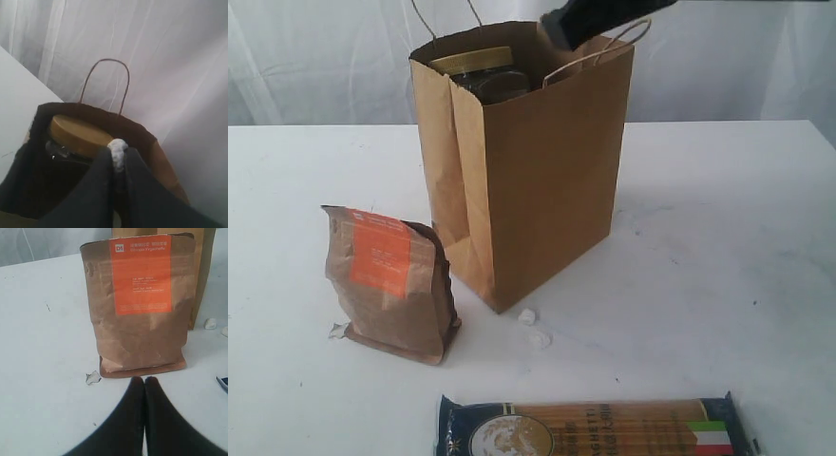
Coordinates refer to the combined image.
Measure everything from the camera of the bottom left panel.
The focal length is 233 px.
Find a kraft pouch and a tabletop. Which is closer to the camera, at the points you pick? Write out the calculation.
Kraft pouch: at (142, 304), depth ≈ 25.7 cm
Tabletop: at (37, 347), depth ≈ 36.5 cm
Depths: 25.7 < 36.5
Closer: kraft pouch
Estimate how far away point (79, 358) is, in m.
0.346
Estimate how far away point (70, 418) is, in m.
0.274
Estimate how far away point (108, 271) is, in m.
0.237
